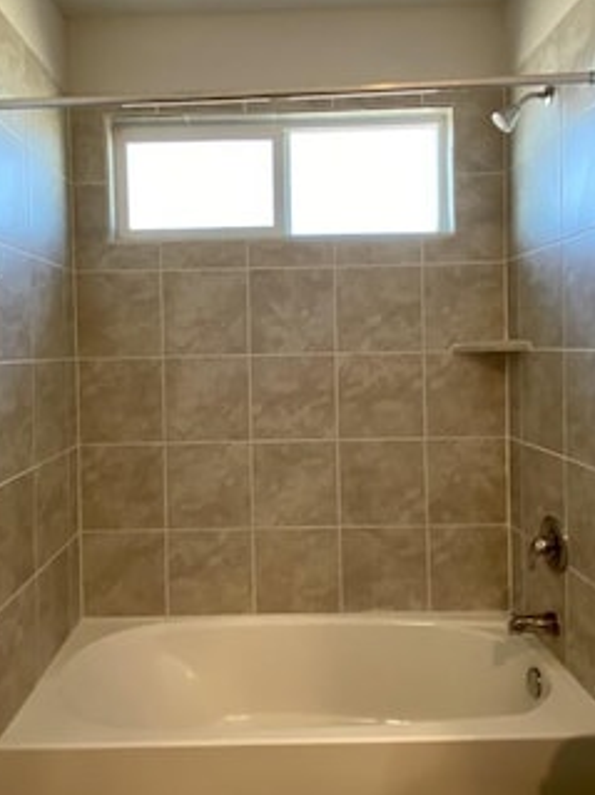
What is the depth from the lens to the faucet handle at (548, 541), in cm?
211.4
